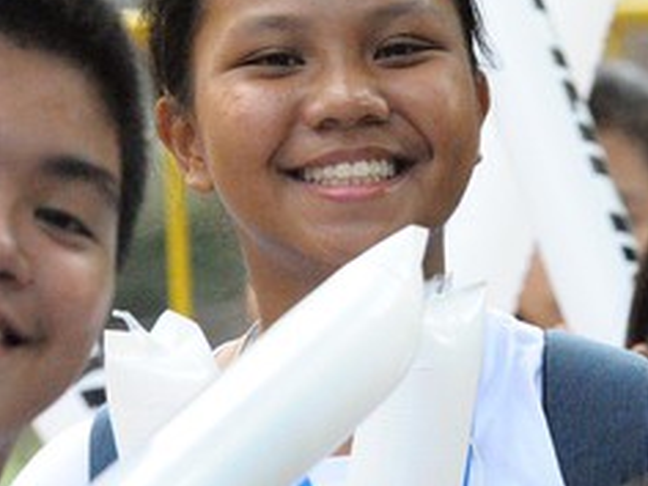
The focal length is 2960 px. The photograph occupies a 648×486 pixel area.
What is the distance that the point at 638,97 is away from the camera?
5219 mm

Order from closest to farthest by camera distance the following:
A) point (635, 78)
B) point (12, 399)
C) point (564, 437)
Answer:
point (12, 399), point (564, 437), point (635, 78)

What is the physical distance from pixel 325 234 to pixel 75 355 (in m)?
0.60

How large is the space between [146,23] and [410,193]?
47 centimetres

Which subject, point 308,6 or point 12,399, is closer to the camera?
point 12,399

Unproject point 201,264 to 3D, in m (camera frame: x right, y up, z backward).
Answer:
(-0.23, -0.04, -5.49)

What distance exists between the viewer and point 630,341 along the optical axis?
12.0 ft

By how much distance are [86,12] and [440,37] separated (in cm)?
59

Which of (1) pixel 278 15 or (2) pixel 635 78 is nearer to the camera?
(1) pixel 278 15

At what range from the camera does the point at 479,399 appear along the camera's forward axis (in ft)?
9.02

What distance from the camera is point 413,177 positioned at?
285 centimetres

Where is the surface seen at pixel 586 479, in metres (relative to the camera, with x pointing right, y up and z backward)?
(0.24, -0.21, -2.67)

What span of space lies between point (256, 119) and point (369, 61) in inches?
4.8

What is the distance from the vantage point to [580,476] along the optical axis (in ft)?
8.77

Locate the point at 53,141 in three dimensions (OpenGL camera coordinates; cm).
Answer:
(-21, 8, -227)

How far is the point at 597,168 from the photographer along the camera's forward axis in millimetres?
4220

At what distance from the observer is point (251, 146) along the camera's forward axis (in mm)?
2874

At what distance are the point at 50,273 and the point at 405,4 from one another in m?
0.74

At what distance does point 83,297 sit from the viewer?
2262 millimetres

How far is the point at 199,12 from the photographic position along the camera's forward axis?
3028 millimetres

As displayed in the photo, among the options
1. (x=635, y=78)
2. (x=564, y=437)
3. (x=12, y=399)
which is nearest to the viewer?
(x=12, y=399)

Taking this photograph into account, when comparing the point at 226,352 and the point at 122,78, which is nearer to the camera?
the point at 122,78

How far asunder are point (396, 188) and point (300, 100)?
0.13 meters
